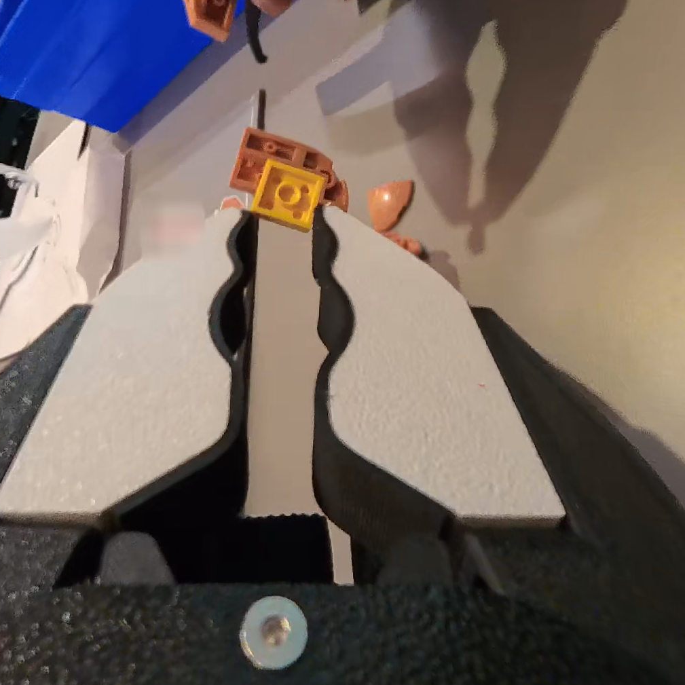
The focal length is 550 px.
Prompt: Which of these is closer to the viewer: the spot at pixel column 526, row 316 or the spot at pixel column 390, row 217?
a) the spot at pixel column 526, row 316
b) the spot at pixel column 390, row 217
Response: a

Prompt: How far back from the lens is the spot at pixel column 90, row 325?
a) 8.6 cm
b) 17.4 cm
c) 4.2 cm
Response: a

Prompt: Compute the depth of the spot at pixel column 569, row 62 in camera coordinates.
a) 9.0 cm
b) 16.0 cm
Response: b

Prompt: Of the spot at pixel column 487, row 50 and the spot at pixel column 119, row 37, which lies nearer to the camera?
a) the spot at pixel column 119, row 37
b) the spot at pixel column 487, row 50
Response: b

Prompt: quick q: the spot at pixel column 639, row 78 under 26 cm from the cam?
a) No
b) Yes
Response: b

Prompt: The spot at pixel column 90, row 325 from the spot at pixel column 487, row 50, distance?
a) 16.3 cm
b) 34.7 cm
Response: a

